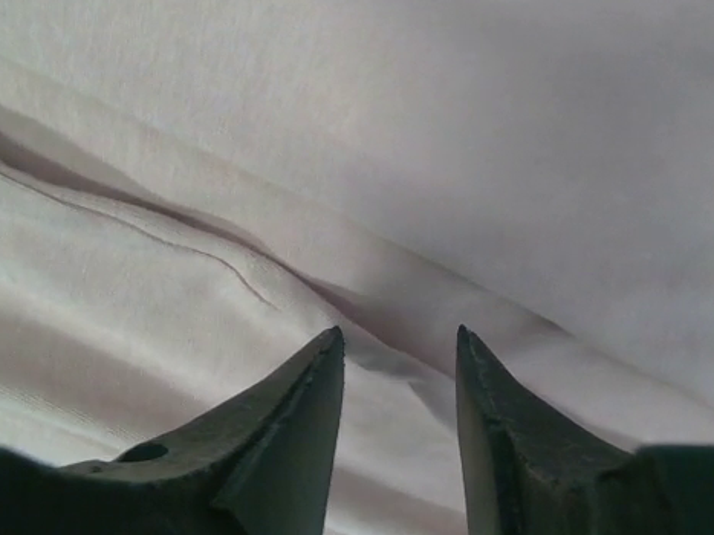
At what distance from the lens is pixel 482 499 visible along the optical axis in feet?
0.27

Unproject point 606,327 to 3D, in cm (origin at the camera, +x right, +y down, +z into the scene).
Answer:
(7.2, 1.8, 16.7)

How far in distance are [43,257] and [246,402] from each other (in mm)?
87

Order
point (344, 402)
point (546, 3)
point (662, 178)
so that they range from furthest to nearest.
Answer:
point (344, 402)
point (662, 178)
point (546, 3)

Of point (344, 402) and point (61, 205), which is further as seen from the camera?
point (344, 402)

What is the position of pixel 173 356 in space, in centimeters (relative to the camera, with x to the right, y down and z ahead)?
(-5.1, 2.5, 17.3)

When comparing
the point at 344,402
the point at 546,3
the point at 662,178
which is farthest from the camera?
the point at 344,402

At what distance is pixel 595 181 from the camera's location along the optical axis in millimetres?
142

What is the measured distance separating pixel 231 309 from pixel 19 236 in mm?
53

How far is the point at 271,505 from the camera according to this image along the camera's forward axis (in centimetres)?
8.3

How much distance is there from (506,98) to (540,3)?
0.02 metres

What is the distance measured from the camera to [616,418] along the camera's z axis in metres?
0.19

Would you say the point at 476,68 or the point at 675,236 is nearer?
the point at 476,68

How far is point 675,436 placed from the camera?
19.1 cm

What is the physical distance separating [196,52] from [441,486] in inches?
5.96

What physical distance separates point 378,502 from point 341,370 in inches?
3.07

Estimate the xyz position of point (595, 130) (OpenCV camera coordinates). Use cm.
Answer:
(5.5, -3.2, 13.4)

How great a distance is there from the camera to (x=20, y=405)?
0.583ft

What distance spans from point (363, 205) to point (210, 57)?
0.05 m

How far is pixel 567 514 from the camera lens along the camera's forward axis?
46 mm

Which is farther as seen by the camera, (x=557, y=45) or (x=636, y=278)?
(x=636, y=278)

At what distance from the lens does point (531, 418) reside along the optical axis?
87 mm

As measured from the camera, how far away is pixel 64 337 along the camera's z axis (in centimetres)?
17.1
